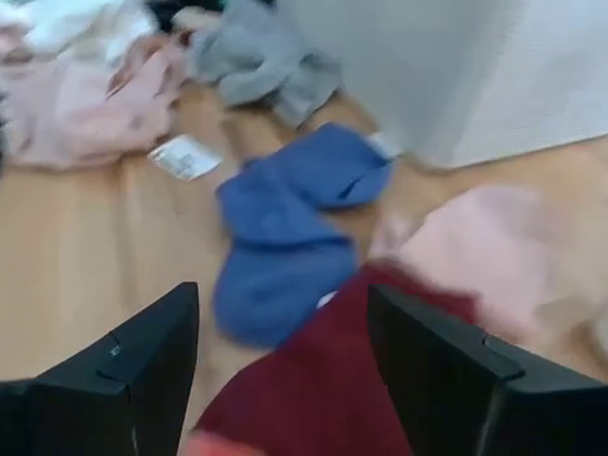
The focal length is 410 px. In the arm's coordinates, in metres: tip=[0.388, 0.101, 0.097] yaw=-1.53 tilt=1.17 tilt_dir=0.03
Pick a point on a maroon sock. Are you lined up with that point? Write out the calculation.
Maroon sock: at (341, 369)
Spot straight below the gripper: (274, 437)
Error right in the picture ~ 0.033 m
Error up in the picture ~ 0.031 m
Picture right, in the arm's axes = (cos(yaw), sin(yaw)) = (cos(-1.53), sin(-1.53)) = (0.041, -0.999)
Picture up, in the arm's axes = (-sin(yaw), cos(yaw)) = (0.999, 0.041)
Move = error right * picture right + error up * picture up = 0.033 * (0.041, -0.999) + 0.031 * (0.999, 0.041) = (0.032, -0.032) m
Goal = tip + move = (0.388, 0.101) + (0.032, -0.032) = (0.420, 0.069) m
Distance to move = sqrt(0.032**2 + (-0.032)**2) = 0.045 m
Lined up (within 0.02 m)? 0.045 >= 0.02, so no
